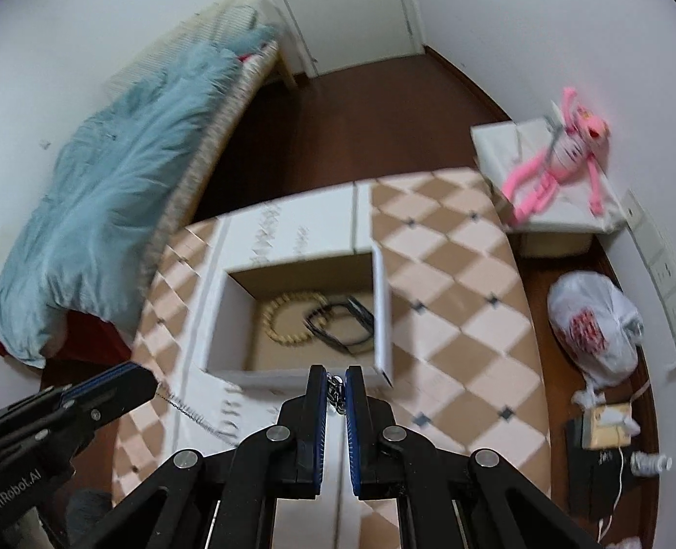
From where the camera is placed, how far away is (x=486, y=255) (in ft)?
1.04

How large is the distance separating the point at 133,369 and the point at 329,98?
193.5 centimetres

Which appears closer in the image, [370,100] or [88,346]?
[88,346]

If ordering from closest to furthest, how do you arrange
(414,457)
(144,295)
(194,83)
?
(414,457) < (144,295) < (194,83)

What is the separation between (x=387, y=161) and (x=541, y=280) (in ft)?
2.46

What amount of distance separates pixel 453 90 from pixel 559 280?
1292 millimetres

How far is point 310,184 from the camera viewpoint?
1209 millimetres

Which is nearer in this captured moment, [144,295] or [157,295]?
[157,295]

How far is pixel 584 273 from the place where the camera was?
1.874 feet

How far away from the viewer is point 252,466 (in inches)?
2.33

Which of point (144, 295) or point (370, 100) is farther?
point (370, 100)

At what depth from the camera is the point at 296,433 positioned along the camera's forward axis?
0.244ft

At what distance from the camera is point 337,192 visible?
44.8cm

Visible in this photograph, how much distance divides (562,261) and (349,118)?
4.044ft

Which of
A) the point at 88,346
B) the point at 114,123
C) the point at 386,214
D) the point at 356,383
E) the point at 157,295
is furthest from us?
the point at 114,123

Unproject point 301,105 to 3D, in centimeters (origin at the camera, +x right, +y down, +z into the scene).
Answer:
(-23.2, -109.7, 171.6)

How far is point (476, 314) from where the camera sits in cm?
28.8

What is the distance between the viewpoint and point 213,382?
33.4 centimetres

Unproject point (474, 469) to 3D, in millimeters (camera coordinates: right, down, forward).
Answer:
(34, 47, 57)

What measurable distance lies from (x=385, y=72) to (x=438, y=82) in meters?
0.44

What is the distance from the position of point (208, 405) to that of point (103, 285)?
1.026 feet

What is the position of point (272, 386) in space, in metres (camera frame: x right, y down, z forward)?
(-0.070, 0.118, 0.298)

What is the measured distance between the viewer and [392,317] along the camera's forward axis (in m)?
0.31
